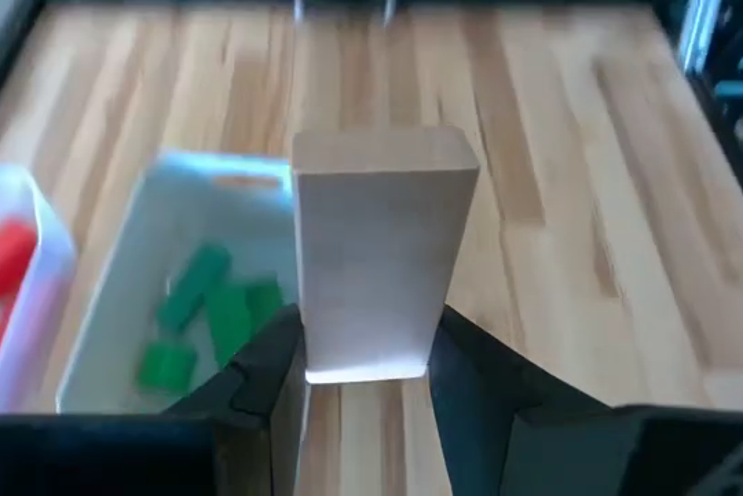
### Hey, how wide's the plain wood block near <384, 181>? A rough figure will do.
It's about 3 cm across.

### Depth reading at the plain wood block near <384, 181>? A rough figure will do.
Depth: 7 cm.

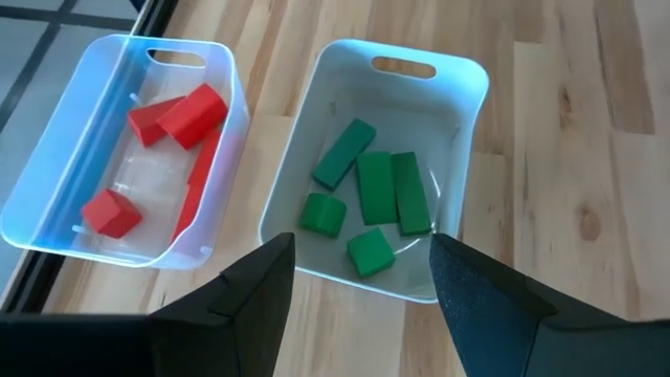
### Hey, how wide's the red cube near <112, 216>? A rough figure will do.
It's about 4 cm across.

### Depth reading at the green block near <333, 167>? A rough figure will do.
Depth: 32 cm.

